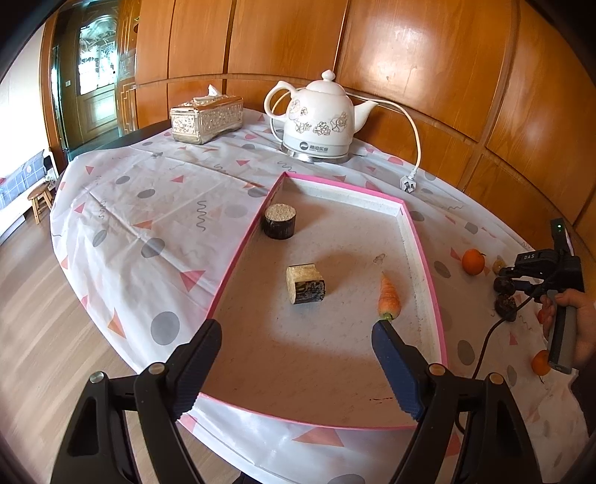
From the look of it, point (332,442) is 12 centimetres from the camera.
From the look of it, point (462,158) is 39 centimetres from the camera.
From the look of it, point (433,298) is 19 centimetres from the camera.
From the look of it, point (192,85) is 62 centimetres from the camera.
From the look of it, point (164,209) is 28 centimetres from the camera.
From the look of it, point (225,321) is 18 centimetres from the camera.
From the lens, point (118,382) is about 6 centimetres away.
